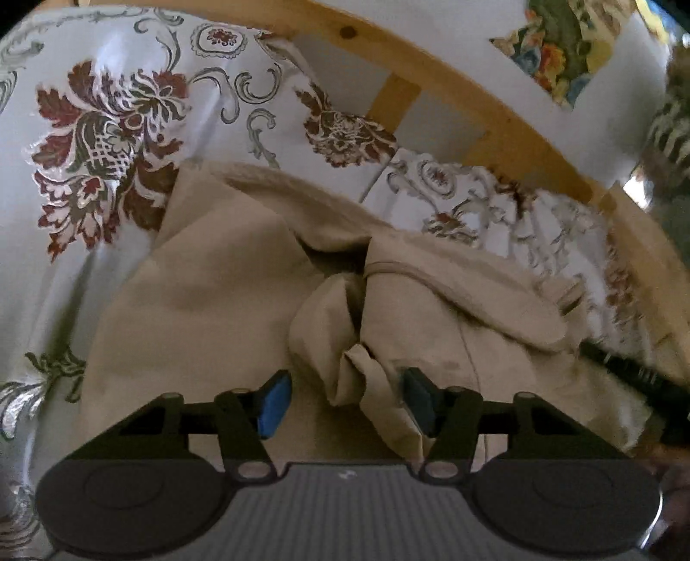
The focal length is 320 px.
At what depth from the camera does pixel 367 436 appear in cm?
17.2

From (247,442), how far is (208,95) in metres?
0.284

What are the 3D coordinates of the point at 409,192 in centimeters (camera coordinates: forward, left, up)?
(35.1, -7.0, 12.3)

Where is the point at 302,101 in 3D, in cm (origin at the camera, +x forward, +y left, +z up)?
(32.2, 5.4, 23.2)

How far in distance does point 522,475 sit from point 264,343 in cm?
14.9

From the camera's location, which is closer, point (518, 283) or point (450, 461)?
point (450, 461)

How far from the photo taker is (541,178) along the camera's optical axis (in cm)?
49.6

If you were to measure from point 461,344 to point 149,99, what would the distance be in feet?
0.959

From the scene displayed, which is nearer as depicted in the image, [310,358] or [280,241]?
[310,358]

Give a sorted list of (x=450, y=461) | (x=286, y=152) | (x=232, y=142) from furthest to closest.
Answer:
(x=286, y=152) > (x=232, y=142) > (x=450, y=461)

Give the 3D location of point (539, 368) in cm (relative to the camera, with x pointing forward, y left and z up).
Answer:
(23.3, -16.0, -5.8)

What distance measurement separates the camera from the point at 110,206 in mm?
143

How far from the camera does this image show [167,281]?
0.532 feet

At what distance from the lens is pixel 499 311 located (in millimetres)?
216

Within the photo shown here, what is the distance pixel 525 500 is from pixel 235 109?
33.8 cm

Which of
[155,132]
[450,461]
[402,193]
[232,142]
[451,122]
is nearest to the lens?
[450,461]

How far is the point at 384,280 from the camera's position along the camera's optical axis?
0.177 meters

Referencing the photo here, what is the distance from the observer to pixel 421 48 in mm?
335

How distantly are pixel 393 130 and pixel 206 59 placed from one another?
29.0 centimetres

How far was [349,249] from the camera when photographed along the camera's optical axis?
21.0cm

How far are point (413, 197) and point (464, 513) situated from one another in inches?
13.58

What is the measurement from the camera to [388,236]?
0.651 feet

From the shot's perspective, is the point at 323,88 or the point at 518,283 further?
the point at 323,88
